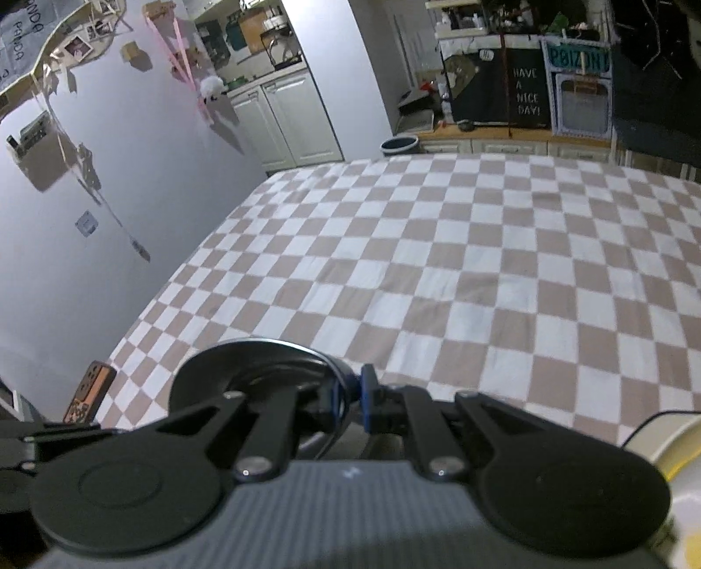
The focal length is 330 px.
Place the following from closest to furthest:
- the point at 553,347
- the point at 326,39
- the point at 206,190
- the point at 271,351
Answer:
1. the point at 271,351
2. the point at 553,347
3. the point at 206,190
4. the point at 326,39

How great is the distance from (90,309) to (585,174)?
1.093m

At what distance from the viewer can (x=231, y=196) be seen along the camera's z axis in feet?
3.433

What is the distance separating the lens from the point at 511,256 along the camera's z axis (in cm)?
29.4

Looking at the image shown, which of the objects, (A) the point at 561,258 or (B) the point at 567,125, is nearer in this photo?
(A) the point at 561,258

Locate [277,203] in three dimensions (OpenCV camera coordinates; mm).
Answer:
(-127, -162, 530)

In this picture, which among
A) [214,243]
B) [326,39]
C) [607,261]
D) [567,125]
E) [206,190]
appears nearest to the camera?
[607,261]

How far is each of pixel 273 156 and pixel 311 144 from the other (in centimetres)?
41.2

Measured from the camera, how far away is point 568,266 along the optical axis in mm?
261

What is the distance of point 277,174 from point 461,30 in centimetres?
158.4

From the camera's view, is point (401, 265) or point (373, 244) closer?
point (401, 265)

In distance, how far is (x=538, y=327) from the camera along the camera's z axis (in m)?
0.234

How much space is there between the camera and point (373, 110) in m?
1.818

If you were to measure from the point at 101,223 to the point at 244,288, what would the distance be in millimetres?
635

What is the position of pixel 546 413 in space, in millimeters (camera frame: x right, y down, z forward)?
(135, 80, 187)

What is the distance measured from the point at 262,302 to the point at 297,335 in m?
0.078

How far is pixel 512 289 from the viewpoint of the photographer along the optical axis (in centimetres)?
26.7

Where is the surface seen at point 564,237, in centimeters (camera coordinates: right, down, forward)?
(22.5, -6.4, 28.6)

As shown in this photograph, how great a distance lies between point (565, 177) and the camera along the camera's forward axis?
35.1 cm

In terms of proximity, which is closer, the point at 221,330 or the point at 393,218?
the point at 221,330

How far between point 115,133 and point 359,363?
914mm

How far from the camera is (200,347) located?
34.3 centimetres

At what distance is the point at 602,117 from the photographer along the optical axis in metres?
1.164
